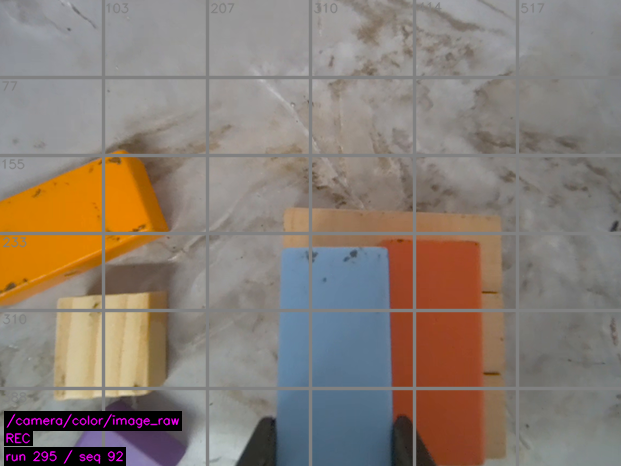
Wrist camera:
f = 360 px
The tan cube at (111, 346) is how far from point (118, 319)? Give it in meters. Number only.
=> 0.008
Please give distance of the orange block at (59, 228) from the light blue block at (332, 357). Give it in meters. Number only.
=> 0.099
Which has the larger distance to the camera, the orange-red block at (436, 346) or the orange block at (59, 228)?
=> orange block
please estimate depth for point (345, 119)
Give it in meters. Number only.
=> 0.142
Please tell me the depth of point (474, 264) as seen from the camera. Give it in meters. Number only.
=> 0.106
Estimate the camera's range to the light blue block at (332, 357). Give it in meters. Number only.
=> 0.091
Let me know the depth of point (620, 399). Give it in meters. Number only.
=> 0.129
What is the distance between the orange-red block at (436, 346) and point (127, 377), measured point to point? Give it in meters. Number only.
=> 0.096
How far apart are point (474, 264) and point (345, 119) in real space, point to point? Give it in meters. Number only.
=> 0.071
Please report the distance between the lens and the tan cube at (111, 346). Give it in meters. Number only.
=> 0.121
